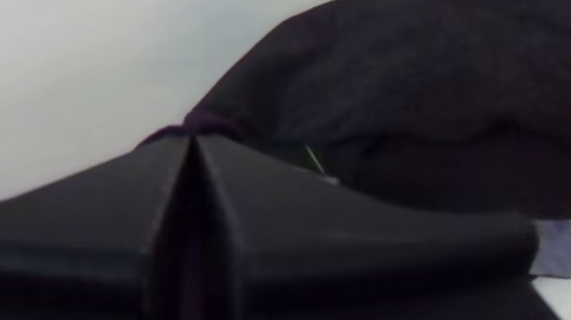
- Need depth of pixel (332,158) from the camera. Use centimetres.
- roughly 26.1cm
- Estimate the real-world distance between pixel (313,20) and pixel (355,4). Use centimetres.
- roughly 3.2cm
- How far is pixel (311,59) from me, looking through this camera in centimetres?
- roughly 30.6cm
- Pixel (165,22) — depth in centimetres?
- roughly 47.2cm
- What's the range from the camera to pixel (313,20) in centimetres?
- roughly 33.3cm
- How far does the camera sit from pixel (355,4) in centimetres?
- roughly 32.2cm
